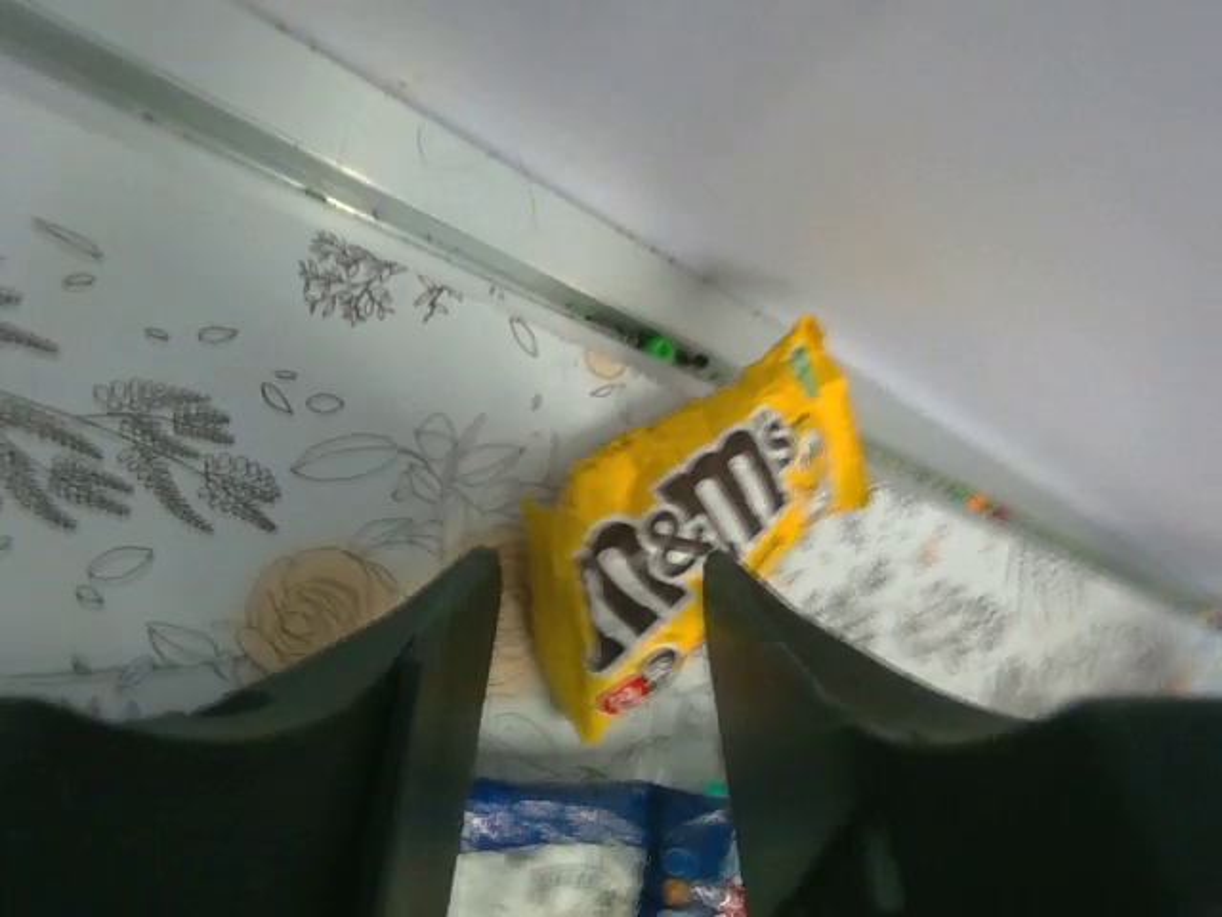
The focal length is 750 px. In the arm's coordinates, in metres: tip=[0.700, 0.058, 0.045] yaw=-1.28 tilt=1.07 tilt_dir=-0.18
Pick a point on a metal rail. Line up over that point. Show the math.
Metal rail: pixel (382, 201)
Where the gripper would land: (576, 559)
Error right in the image ≈ -0.029 m
Error up in the image ≈ 0.077 m
Image right, in the arm's axes = (cos(yaw), sin(yaw)) = (cos(-1.28), sin(-1.28)) = (0.287, -0.958)
Image up, in the arm's axes = (-sin(yaw), cos(yaw)) = (0.958, 0.287)
Move = error right × image right + error up × image up = -0.029 × (0.287, -0.958) + 0.077 × (0.958, 0.287) = (0.065, 0.050) m
Goal = tip + move = (0.700, 0.058) + (0.065, 0.050) = (0.765, 0.108) m
Length of the move = √(0.065² + 0.050²) = 0.082 m
Lined up already (within 0.02 m)? 0.082 ≥ 0.02, so no
